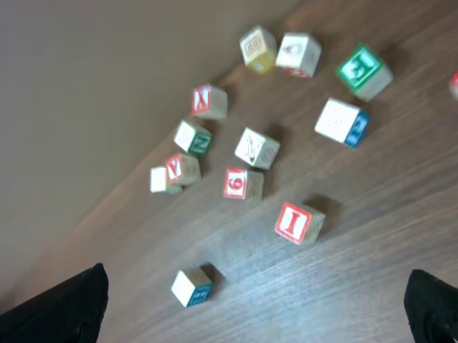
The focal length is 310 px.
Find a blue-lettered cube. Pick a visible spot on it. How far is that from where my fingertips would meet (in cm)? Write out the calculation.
Where the fingertips would meet: pixel (255, 284), depth: about 9.5 cm
Blue-lettered cube: pixel (343, 122), depth: about 26.6 cm
Forward = object depth - fingertip depth = 26.6 - 9.5 = 17.1 cm
Right of the fingertips: about 7.5 cm
Down from the fingertips: about -7.6 cm
Total distance = sqrt(forward^2 + right^2 + down^2) = sqrt(17.1^2 + 7.5^2 + (-7.6)^2) = 20.2 cm
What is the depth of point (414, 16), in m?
0.267
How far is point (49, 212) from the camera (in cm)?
51.4
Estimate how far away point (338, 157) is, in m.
0.294
